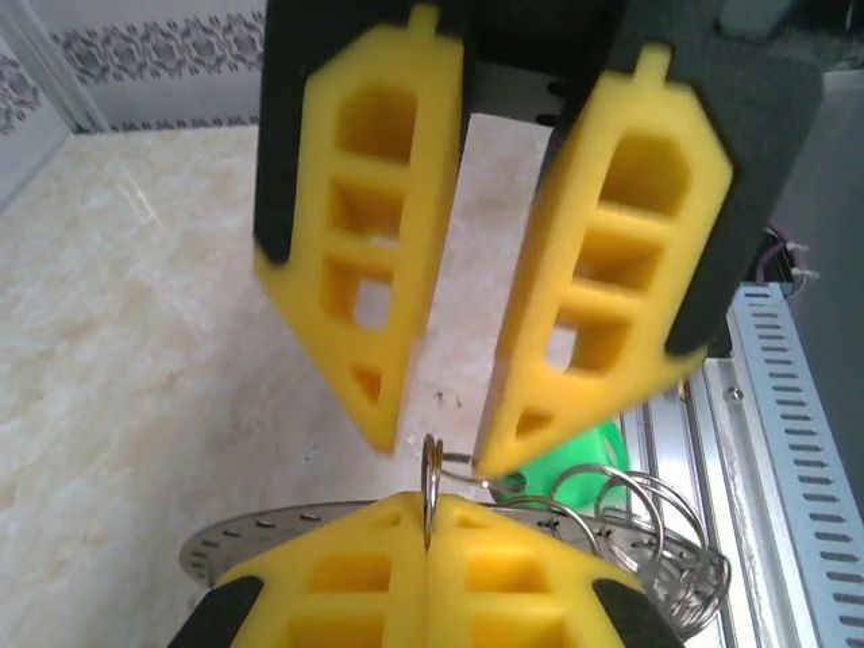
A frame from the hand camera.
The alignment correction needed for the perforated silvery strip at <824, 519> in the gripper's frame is 23.6 centimetres to the right and 16.6 centimetres down.
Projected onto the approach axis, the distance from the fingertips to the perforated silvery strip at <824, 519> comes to 16.3 centimetres.
